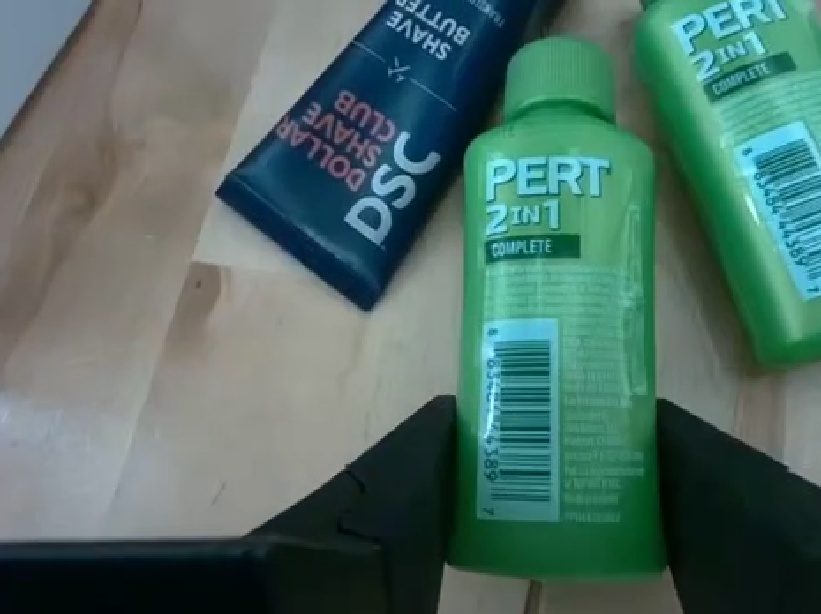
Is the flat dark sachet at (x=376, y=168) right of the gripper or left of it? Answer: For alignment with the flat dark sachet at (x=376, y=168), the direction of travel is left.
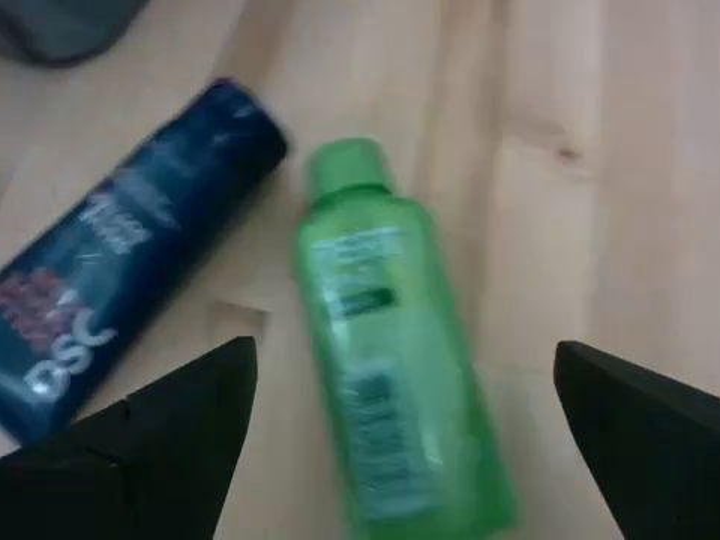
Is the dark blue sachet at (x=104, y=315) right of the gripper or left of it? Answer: For alignment with the dark blue sachet at (x=104, y=315), the direction of travel is left.
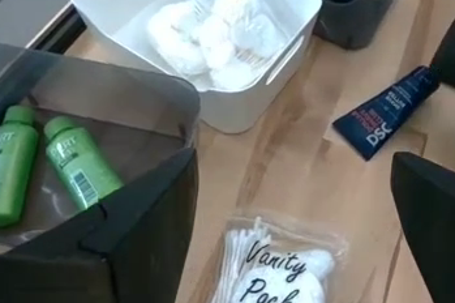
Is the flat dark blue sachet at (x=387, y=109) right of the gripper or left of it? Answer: For alignment with the flat dark blue sachet at (x=387, y=109), the direction of travel is right.
